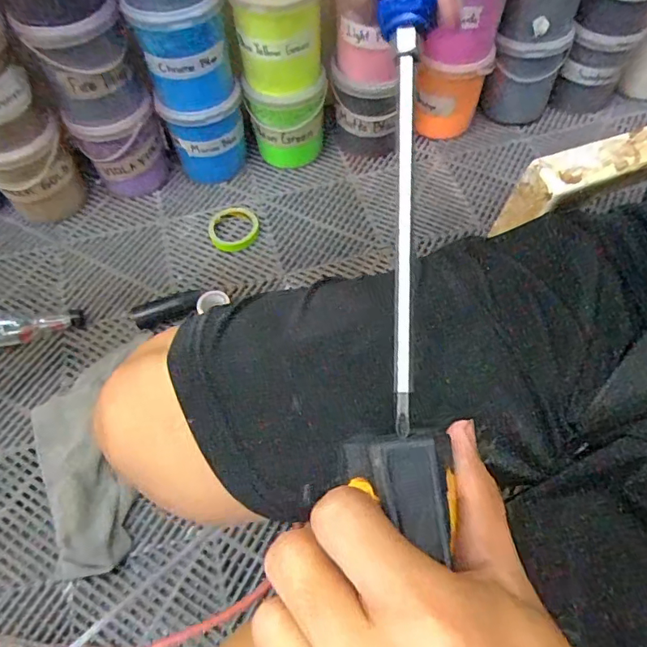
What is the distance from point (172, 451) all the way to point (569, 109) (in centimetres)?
120.6

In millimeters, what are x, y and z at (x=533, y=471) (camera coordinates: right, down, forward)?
(128, 90, 304)

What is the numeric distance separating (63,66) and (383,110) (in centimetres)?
55.4

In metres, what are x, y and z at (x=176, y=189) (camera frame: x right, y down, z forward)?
(-0.301, -0.275, 1.018)

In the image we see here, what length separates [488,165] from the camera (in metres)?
1.035

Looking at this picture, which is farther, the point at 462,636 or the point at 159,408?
the point at 159,408

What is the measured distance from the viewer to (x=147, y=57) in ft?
2.656

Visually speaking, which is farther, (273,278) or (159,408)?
(273,278)

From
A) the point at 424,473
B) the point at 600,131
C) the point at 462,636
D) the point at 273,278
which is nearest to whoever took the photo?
the point at 462,636

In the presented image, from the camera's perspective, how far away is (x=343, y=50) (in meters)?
0.858

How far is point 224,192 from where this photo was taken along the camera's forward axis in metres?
1.022

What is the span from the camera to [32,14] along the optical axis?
29.23 inches

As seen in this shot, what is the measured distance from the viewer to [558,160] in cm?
40.1

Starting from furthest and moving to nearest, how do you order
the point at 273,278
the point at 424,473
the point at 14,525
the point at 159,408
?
the point at 273,278
the point at 14,525
the point at 159,408
the point at 424,473

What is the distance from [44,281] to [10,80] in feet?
1.105

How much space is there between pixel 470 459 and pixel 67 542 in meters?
0.624

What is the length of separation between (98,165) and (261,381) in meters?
0.871

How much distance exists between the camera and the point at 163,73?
83.2cm

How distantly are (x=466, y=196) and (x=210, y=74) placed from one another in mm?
531

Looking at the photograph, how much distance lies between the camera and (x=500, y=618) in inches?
5.44

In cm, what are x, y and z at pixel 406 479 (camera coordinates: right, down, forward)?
(2.8, 5.3, 16.8)

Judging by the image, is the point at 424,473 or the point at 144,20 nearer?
the point at 424,473

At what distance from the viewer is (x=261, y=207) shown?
99.8 centimetres
